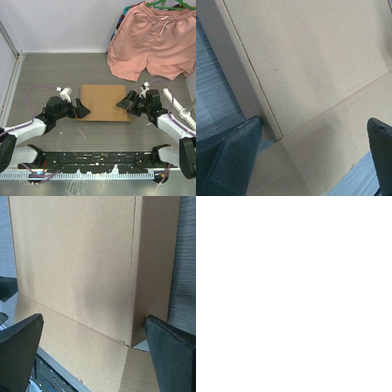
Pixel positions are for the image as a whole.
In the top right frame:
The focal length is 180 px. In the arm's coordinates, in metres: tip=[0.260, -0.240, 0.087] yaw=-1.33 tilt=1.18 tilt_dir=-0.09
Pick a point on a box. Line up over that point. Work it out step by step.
Box: pixel (315, 61)
Spot straight below the gripper: (307, 120)
Error right in the image ≈ 0.007 m
Error up in the image ≈ 0.057 m
Image right, in the arm's axes = (cos(yaw), sin(yaw)) = (cos(-1.33), sin(-1.33)) = (0.238, -0.971)
Image up, in the arm's axes = (-sin(yaw), cos(yaw)) = (0.971, 0.238)
Move = error right * image right + error up * image up = 0.007 * (0.238, -0.971) + 0.057 * (0.971, 0.238) = (0.057, 0.007) m
New position = tip + move = (0.260, -0.240) + (0.057, 0.007) = (0.317, -0.233) m
Distance to move = sqrt(0.057^2 + 0.007^2) = 0.057 m
Lined up before the move (within 0.02 m)? 0.057 >= 0.02, so no
